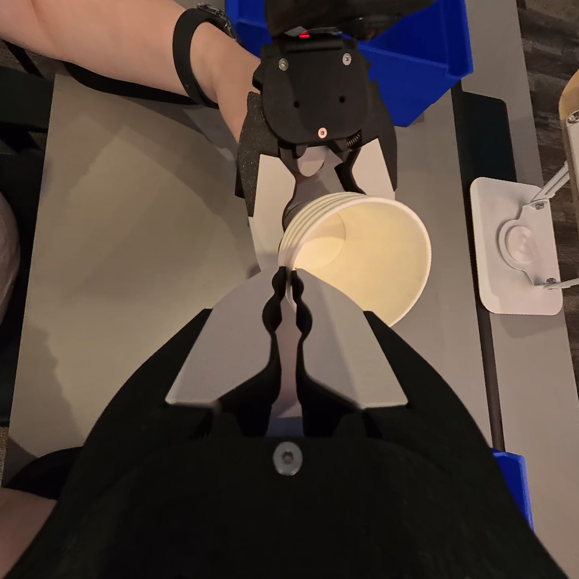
the grey table at (141, 235) observed depth: 28.8 cm
distance the top cup at (360, 250) to the grey table at (141, 235): 25.4 cm
Euclidean distance the white plate-like stand at (517, 244) to the blue bin at (423, 62): 30.5 cm
deeper object, the white plate-like stand at (517, 244) vs the blue bin at (423, 62): The white plate-like stand
further back: the point at (278, 335) or the top cup at (360, 250): The point at (278, 335)
